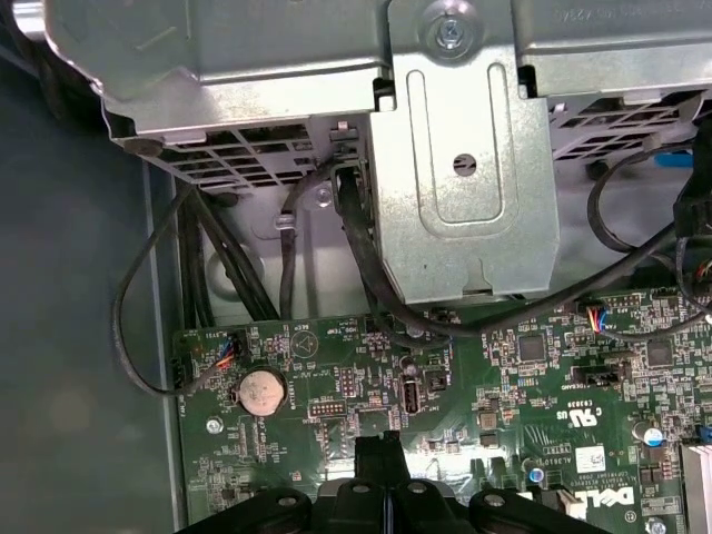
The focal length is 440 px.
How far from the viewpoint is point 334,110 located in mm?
121

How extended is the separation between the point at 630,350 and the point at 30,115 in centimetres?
24.5

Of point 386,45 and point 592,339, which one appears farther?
point 592,339

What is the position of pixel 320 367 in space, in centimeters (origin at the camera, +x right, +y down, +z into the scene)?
(-1.5, 4.4, 20.0)

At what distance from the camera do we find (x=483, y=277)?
4.65 inches

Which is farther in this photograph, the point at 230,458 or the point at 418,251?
the point at 230,458

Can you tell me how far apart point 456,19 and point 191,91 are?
2.96 inches

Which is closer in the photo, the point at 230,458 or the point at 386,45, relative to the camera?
the point at 386,45

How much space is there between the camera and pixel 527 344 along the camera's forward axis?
0.199m

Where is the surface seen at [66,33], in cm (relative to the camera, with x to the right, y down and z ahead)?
(-4.1, -3.4, 6.3)

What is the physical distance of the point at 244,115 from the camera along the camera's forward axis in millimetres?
122

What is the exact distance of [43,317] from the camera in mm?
126

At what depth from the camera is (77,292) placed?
0.141m

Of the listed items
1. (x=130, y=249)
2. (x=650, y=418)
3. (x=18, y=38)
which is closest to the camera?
(x=18, y=38)

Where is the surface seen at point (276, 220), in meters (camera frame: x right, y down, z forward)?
(-0.037, -0.025, 0.213)

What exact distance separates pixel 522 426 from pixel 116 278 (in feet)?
0.598

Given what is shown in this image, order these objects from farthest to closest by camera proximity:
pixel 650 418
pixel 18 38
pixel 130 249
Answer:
pixel 650 418
pixel 130 249
pixel 18 38

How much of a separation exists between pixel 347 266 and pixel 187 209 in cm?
8.3

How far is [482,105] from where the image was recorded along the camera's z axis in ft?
0.389

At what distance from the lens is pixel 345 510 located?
96 mm

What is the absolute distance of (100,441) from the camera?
14.6 cm

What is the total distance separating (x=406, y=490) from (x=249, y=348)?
0.111 meters

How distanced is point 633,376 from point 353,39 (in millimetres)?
187
